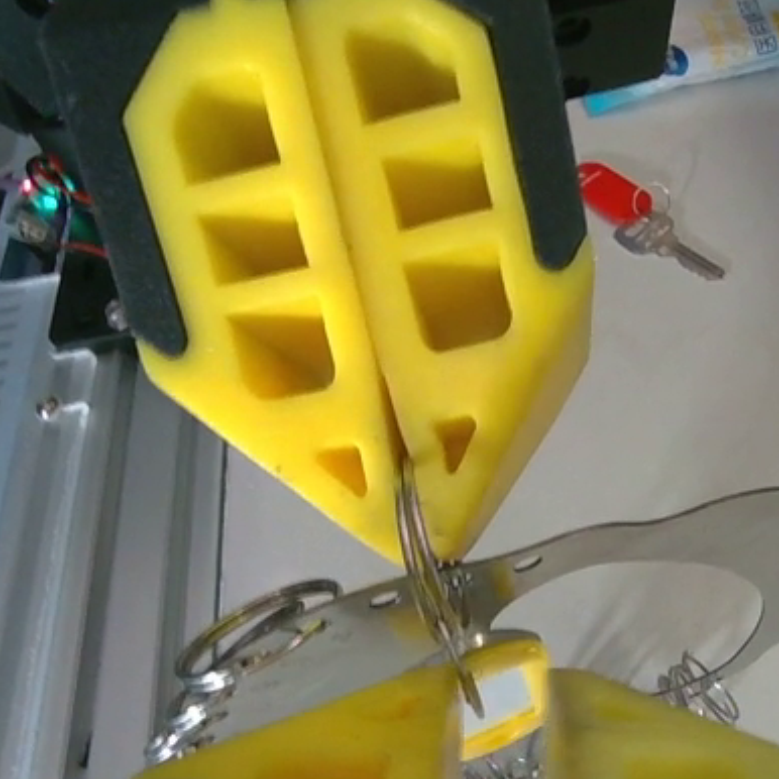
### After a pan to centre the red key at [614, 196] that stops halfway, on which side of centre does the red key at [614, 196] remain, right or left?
Right.

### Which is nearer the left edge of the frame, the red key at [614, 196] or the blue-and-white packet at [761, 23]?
The red key.

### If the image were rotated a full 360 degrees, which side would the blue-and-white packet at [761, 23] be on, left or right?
Right.

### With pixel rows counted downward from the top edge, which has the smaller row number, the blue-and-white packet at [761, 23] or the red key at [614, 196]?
The blue-and-white packet.

